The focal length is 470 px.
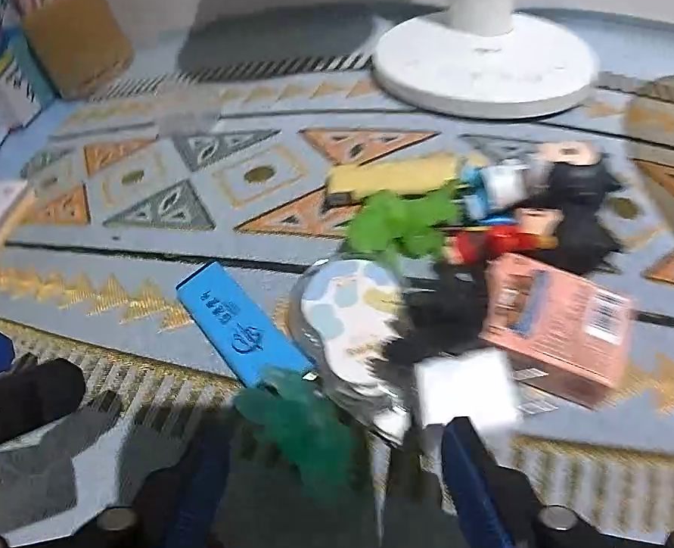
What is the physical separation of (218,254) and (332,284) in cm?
7.6

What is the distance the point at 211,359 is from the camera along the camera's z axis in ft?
0.630

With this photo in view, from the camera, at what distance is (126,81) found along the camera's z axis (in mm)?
421

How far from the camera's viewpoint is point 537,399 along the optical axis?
0.155 meters

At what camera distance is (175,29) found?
45.7 cm

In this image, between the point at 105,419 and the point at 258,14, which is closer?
the point at 105,419

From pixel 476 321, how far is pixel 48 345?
0.214 m

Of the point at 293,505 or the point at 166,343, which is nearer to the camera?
the point at 293,505

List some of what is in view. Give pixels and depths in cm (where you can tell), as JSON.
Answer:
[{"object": "white cube", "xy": [465, 391], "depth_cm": 13.5}, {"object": "pink box", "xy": [557, 326], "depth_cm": 15.0}, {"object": "dark green toy", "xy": [306, 435]}, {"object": "bright green toy", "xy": [400, 225], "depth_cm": 18.7}]

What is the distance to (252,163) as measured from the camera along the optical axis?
0.902ft

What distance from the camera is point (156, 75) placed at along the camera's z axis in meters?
0.410

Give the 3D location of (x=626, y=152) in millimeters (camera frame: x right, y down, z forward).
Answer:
(168, -73, 228)

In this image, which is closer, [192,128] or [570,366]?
[570,366]

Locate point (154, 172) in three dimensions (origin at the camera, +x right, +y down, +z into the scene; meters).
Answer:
(-0.122, -0.069, 0.294)

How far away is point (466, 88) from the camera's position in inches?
10.19

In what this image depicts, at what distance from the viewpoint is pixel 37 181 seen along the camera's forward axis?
1.104ft

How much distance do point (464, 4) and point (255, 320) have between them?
0.891ft

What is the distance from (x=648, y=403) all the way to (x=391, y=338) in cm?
10.4
